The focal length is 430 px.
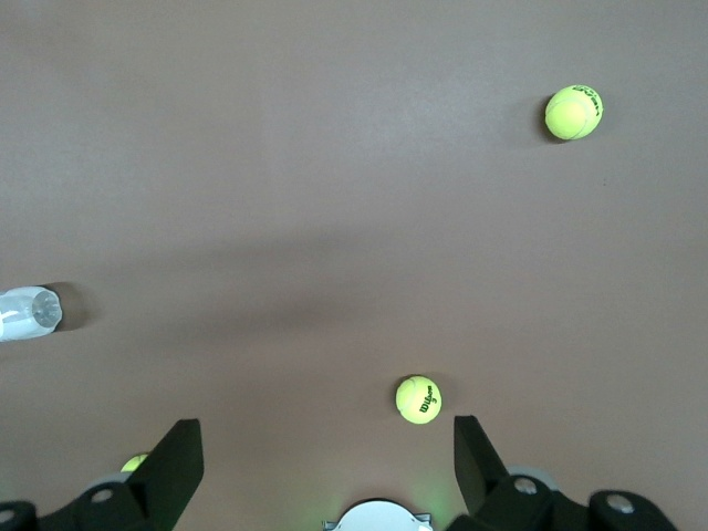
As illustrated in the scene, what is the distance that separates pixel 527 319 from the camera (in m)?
0.654

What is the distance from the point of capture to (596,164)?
1.961 feet

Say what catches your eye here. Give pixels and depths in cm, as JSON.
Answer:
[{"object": "tennis can", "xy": [28, 313], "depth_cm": 58.7}]

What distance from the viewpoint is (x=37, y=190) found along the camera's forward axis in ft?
2.016

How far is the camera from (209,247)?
2.076ft

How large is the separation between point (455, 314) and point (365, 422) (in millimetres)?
230

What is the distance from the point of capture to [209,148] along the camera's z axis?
59.9cm

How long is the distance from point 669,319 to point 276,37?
708mm

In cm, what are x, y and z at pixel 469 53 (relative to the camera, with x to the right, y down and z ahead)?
(15.0, -28.5, 56.6)

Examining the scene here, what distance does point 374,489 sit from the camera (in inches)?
28.74

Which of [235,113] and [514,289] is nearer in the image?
[235,113]

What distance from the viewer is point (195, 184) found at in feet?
2.005

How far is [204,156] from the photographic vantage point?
23.69 inches

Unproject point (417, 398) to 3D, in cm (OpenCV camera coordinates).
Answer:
(9.0, 19.4, 63.1)

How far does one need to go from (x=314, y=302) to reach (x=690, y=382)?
61.1cm

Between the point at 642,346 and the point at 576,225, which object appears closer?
the point at 576,225

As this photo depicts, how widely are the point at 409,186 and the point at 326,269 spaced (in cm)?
17.1

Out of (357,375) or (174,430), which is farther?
(357,375)
